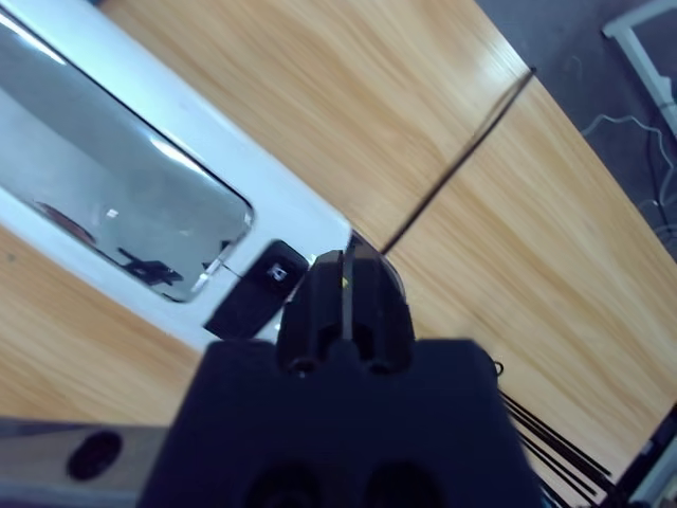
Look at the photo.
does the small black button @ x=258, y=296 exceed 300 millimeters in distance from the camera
no
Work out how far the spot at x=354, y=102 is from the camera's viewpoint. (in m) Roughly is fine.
0.34 meters
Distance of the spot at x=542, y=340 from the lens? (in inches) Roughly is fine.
17 inches
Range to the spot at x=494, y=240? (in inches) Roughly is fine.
16 inches
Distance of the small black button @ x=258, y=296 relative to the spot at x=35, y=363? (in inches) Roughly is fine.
13 inches
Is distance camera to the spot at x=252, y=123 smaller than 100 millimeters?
no
